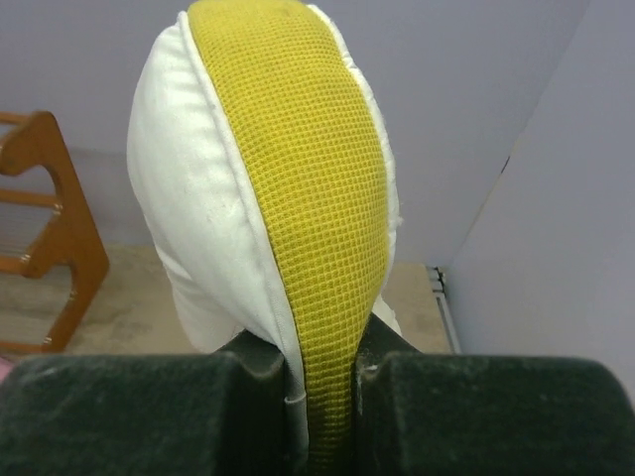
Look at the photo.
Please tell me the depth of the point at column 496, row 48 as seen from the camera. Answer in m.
0.52 metres

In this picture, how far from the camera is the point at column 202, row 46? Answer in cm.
8 centimetres

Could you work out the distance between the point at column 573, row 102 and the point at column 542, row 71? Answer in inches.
3 inches

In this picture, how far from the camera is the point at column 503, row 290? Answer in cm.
62 centimetres

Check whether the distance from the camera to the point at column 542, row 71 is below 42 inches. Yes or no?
yes

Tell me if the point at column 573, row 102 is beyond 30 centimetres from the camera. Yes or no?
yes

